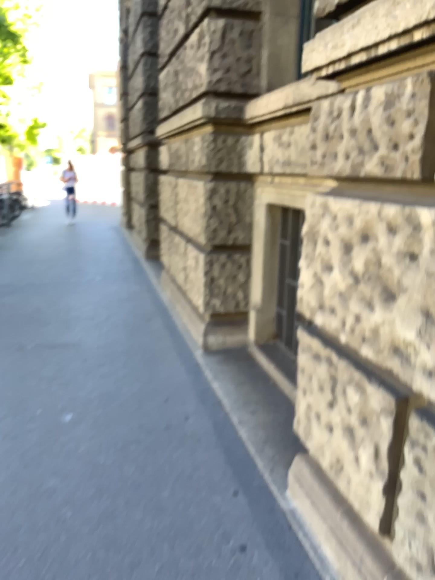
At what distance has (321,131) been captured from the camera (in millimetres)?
1629

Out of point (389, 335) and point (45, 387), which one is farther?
point (45, 387)

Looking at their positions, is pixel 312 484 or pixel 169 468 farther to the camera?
pixel 169 468

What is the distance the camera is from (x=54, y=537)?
1.88m

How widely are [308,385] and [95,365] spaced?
209 cm

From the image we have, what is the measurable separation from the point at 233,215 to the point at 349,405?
2164 millimetres

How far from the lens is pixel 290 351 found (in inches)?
130

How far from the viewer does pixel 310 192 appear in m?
2.51

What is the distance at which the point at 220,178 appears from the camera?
339cm

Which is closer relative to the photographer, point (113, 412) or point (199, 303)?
point (113, 412)

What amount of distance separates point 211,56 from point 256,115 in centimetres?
56

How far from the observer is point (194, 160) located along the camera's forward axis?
3.81m

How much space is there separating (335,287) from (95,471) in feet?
4.73

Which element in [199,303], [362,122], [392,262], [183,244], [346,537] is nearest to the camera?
[392,262]

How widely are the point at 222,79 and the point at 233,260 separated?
122cm

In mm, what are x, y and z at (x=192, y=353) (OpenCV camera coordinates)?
(-194, 490, 3709)

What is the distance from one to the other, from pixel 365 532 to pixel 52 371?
8.10 feet

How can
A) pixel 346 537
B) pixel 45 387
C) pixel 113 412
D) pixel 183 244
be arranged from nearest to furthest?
1. pixel 346 537
2. pixel 113 412
3. pixel 45 387
4. pixel 183 244

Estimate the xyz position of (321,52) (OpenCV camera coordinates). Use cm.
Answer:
(33, -75, 158)

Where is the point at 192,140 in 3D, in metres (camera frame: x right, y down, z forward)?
(-0.20, -1.14, 3.80)

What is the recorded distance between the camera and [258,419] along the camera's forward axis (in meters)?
2.69

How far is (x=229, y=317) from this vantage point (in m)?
3.68

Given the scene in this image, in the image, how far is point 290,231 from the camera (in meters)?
3.27
